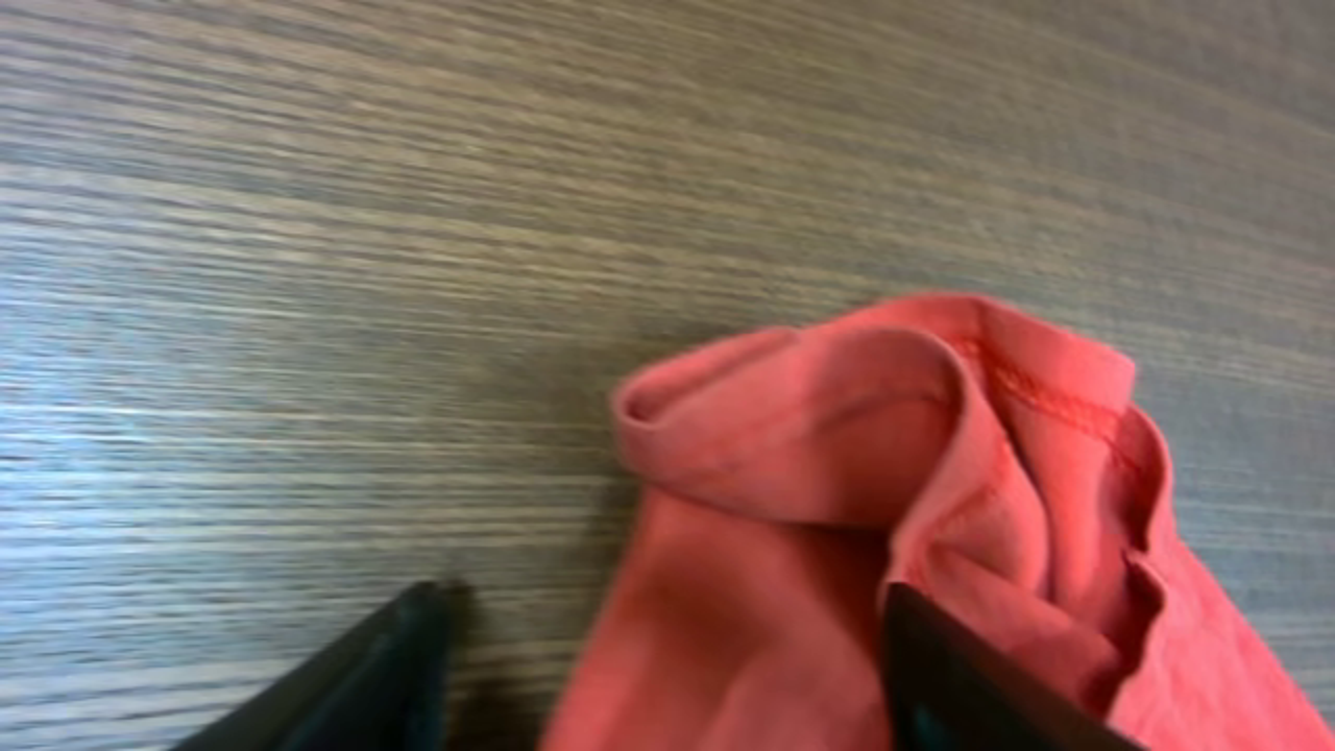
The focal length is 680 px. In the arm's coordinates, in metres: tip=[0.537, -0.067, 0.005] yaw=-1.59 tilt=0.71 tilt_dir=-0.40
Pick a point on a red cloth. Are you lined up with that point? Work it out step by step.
Red cloth: pixel (914, 445)
Where the gripper would land if lowered straight down: (636, 604)
Offset right in the image ~ 0.044 m
Offset up in the image ~ 0.026 m
Image right, in the arm's axes = (cos(yaw), sin(yaw)) = (cos(-1.59), sin(-1.59)) = (-0.019, -1.000)
Image up, in the arm's axes = (-sin(yaw), cos(yaw)) = (1.000, -0.019)
Move = offset right * image right + offset up * image up = 0.044 * (-0.019, -1.000) + 0.026 * (1.000, -0.019) = (0.025, -0.044) m
Target = tip + move = (0.537, -0.067) + (0.025, -0.044) = (0.562, -0.111) m
Length of the move = sqrt(0.025**2 + (-0.044)**2) = 0.051 m
Lined up (within 0.02 m)? 0.051 >= 0.02, so no
